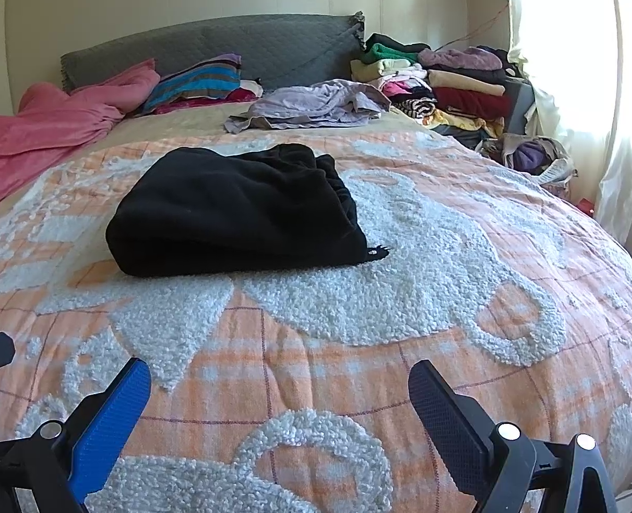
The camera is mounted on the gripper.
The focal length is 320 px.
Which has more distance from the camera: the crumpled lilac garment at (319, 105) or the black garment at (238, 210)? the crumpled lilac garment
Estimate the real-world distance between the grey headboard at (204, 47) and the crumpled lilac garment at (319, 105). 142.7 cm
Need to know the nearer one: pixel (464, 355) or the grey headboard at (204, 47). pixel (464, 355)
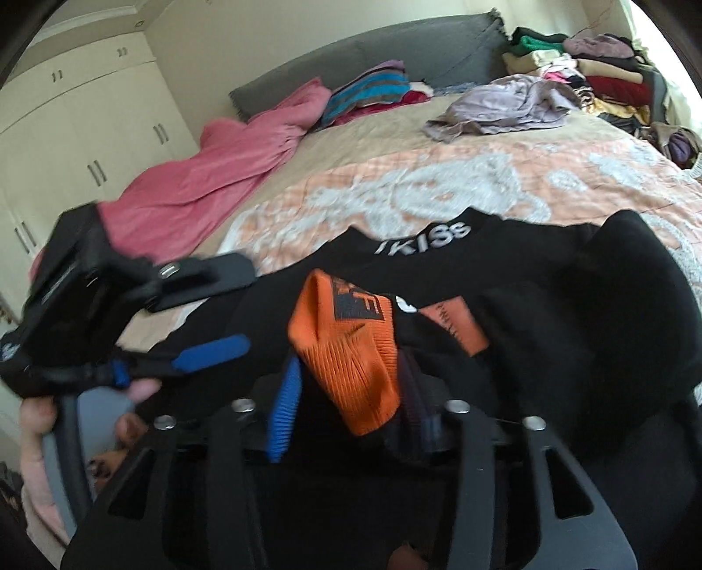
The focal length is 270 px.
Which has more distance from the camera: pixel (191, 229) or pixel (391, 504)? pixel (191, 229)
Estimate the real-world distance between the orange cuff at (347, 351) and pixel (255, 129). 130.2 cm
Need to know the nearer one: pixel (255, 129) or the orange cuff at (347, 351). the orange cuff at (347, 351)
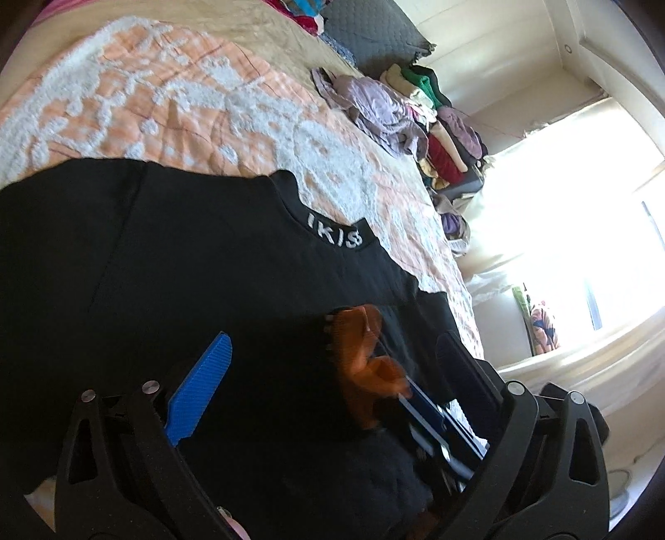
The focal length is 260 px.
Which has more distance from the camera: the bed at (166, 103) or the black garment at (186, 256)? the bed
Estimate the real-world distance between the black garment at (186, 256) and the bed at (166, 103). 15.9 cm
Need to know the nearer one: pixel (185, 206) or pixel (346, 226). pixel (185, 206)
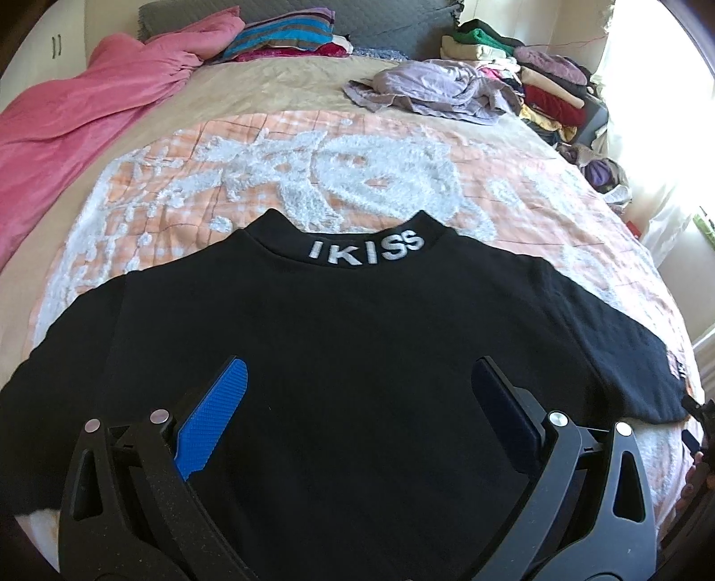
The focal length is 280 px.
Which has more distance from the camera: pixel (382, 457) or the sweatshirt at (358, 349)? the sweatshirt at (358, 349)
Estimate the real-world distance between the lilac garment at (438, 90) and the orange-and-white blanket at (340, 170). 46.8 cm
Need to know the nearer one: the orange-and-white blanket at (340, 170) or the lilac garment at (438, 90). the orange-and-white blanket
